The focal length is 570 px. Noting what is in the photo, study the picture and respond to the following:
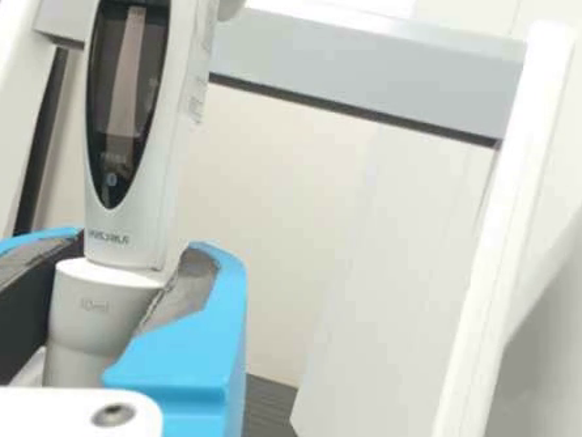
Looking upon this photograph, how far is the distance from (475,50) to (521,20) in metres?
0.14

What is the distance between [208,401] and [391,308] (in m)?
0.37

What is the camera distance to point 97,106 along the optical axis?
11.6cm

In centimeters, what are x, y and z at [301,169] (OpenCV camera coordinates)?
(1.7, -8.1, 93.3)

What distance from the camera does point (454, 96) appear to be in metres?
0.27

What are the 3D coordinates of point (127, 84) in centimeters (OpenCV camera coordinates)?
(-3.3, -2.7, 11.5)

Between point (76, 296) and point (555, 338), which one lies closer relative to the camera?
point (76, 296)

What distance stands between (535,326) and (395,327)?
0.410 feet

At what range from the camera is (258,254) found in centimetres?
95.9

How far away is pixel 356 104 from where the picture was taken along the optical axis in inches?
10.82

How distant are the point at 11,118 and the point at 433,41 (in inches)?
8.69

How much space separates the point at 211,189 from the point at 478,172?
645 millimetres

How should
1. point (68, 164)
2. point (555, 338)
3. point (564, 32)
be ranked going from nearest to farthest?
point (564, 32) < point (555, 338) < point (68, 164)

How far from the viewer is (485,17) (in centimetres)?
41.1

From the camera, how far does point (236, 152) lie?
0.96 meters

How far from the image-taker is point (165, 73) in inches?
4.51

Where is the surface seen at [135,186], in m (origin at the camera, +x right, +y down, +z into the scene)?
(-0.032, -0.007, 0.119)

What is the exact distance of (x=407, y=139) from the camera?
1.559 ft

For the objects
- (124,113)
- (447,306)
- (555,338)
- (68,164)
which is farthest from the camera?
(68,164)

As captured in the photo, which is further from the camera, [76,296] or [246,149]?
[246,149]

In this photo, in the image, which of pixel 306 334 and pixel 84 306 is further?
pixel 306 334

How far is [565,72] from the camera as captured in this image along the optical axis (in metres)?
0.26

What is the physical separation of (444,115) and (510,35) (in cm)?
15.8
